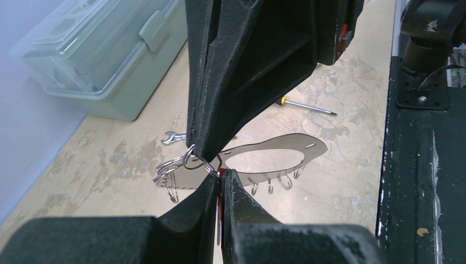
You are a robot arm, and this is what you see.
> Assuming the lens faces south, is the small spanner located at (175,137) east or west of the screwdriver located at (321,110)? Format: JSON
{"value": "east"}
> Which way, left or right in the image, would the small spanner located at (175,137) be shoved if the screwdriver located at (321,110) were pushed straight into it? Format: JSON
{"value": "left"}
